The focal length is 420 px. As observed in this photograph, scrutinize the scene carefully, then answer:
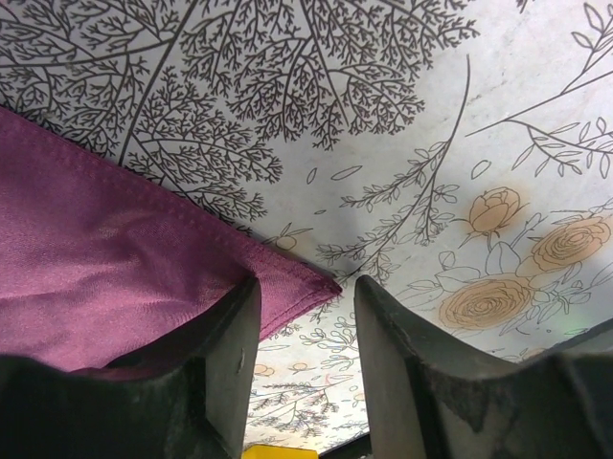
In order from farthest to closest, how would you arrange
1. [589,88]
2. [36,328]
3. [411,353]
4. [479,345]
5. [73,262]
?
1. [479,345]
2. [36,328]
3. [73,262]
4. [589,88]
5. [411,353]

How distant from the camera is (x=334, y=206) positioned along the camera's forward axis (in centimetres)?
12.6

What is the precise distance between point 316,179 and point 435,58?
4.3 centimetres

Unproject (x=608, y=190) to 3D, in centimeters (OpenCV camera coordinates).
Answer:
(9.6, -1.2, 13.0)

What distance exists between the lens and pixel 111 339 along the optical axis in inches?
6.68

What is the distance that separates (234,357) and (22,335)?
110mm

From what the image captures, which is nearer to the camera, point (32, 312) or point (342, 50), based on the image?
point (342, 50)

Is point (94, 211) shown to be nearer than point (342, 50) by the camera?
No

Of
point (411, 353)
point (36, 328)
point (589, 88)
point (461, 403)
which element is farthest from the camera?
point (36, 328)

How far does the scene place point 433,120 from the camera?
10.7cm

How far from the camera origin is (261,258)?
0.449ft

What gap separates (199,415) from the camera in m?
0.073

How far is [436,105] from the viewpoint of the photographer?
0.104 metres

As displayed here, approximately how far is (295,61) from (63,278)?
0.345 ft

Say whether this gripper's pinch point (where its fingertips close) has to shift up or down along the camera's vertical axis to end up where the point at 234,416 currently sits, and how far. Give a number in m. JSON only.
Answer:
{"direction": "down", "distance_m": 0.027}

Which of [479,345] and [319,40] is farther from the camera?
[479,345]

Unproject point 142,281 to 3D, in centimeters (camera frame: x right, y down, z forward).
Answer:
(-5.7, 1.8, 14.3)

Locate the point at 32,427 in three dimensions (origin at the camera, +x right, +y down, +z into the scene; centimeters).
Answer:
(-2.4, 1.7, 3.6)

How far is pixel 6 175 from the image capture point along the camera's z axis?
10.7cm

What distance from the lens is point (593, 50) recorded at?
96 mm

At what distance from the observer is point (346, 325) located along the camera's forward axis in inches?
6.90

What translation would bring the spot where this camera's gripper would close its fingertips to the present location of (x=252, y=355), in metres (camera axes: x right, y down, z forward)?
(-0.018, 0.021, -0.015)

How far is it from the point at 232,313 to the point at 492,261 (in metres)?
0.099

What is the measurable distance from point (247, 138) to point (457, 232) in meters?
0.077

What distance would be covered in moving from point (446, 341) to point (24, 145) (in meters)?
0.109

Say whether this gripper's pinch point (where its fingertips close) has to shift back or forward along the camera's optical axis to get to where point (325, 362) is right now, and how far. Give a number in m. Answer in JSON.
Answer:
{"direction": "forward", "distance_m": 0.050}

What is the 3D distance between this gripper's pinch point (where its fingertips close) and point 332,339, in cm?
4.6
